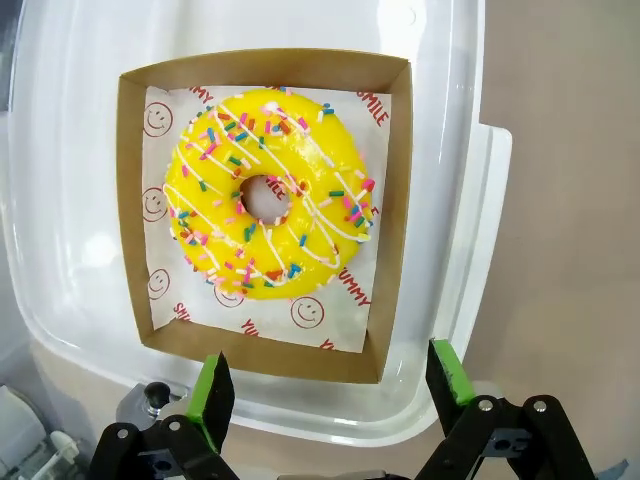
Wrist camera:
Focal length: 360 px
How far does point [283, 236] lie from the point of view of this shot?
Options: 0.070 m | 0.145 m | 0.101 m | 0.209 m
0.145 m
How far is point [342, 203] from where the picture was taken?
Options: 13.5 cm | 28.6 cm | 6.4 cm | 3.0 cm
13.5 cm
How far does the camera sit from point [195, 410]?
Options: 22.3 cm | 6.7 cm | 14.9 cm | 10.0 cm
10.0 cm
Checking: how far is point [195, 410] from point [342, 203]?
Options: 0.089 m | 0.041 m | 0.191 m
0.089 m
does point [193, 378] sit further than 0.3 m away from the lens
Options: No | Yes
No
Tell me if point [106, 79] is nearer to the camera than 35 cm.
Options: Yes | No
Yes
